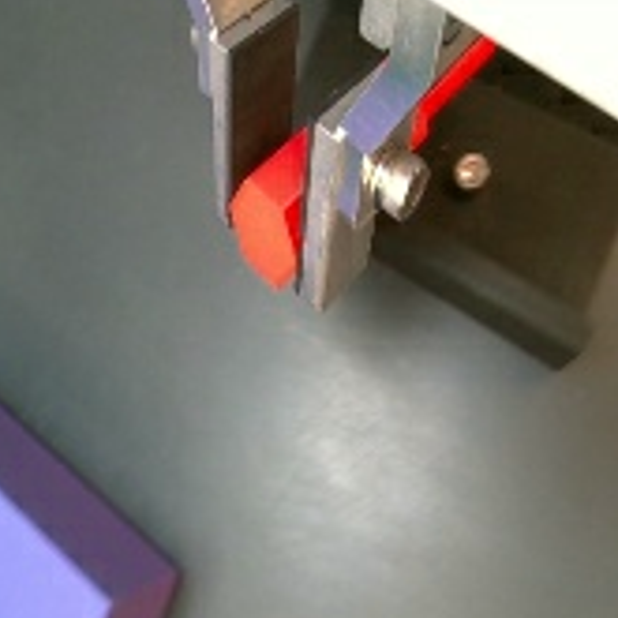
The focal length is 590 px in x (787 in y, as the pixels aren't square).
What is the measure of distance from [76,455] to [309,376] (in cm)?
10.8

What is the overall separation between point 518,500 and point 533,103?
102 millimetres

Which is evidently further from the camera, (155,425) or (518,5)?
(155,425)

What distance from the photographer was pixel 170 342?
0.799 feet

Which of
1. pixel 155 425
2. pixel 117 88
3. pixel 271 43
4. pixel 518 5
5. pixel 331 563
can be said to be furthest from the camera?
pixel 117 88

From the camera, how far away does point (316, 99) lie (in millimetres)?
232

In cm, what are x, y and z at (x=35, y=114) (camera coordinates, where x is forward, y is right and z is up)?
(27.7, -13.3, 7.1)

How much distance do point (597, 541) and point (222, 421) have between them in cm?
13.5

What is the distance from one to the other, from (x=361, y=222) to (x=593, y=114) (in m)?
0.12

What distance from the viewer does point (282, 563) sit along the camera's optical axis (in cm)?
22.0

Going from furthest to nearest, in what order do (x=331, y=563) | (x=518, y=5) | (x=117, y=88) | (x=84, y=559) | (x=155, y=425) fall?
(x=117, y=88) → (x=155, y=425) → (x=331, y=563) → (x=84, y=559) → (x=518, y=5)

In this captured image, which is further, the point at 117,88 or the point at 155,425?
the point at 117,88

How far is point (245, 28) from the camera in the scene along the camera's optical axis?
13.6 cm

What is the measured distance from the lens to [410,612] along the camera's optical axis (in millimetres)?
207

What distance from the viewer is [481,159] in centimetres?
20.8

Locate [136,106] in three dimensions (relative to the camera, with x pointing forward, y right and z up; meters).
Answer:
(0.262, -0.078, 0.068)

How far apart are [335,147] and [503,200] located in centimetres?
11.1

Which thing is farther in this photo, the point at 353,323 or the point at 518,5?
the point at 353,323

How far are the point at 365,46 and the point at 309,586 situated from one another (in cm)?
15.4

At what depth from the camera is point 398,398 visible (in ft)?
0.71

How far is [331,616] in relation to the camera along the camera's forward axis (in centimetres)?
21.3

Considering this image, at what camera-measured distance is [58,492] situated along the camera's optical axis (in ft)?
0.72

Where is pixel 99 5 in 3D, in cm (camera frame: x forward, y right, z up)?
(27.4, -10.0, 10.8)
